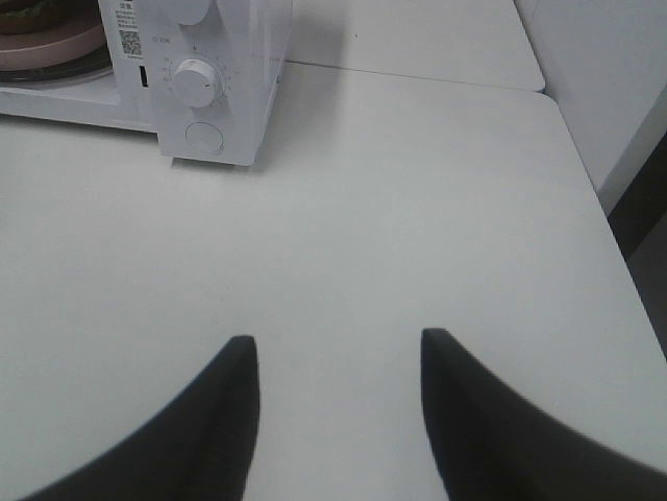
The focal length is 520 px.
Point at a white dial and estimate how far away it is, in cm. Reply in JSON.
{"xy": [195, 77], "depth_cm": 42.9}
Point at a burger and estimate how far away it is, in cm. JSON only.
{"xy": [22, 16], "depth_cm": 51.9}
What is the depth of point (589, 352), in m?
0.42
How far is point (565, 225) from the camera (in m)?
0.52
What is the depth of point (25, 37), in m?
0.52
